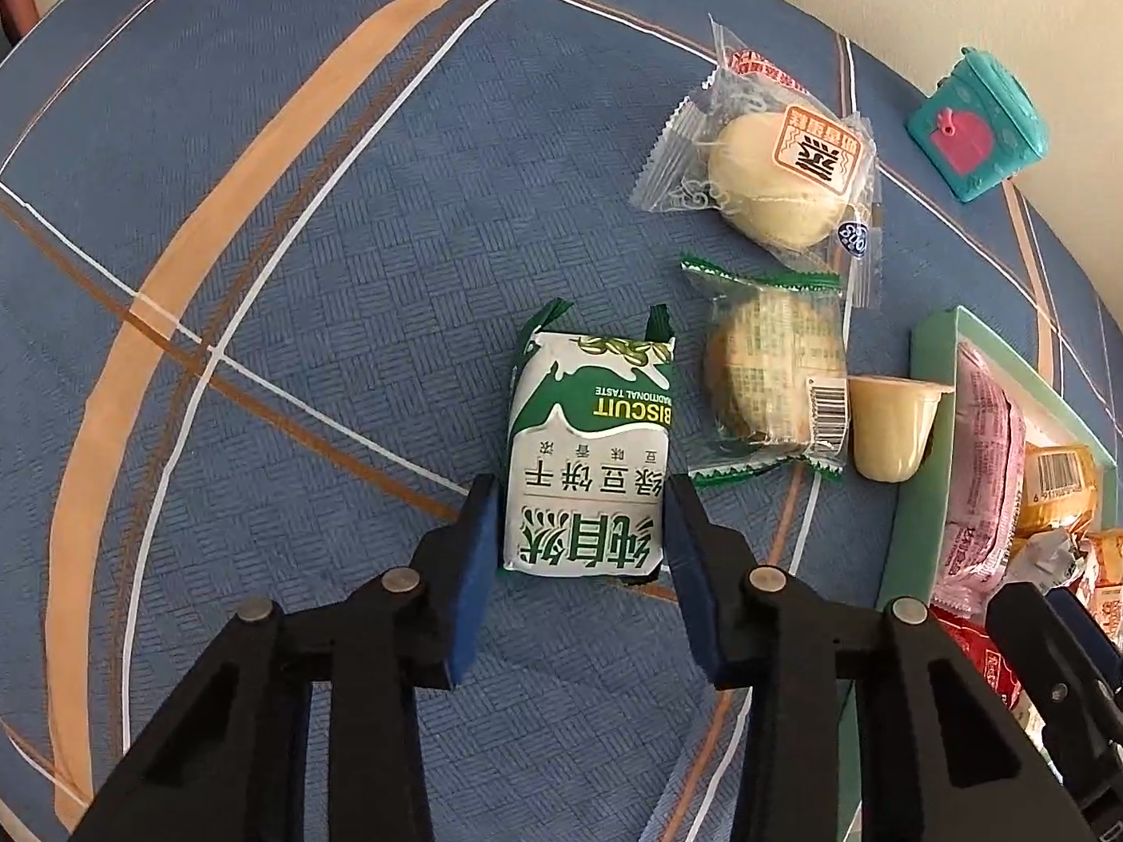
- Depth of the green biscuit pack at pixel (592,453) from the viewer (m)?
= 0.115
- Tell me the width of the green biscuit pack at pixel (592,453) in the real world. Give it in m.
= 0.039
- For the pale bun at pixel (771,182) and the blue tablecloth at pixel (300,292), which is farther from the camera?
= pale bun
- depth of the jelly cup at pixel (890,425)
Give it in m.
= 0.145
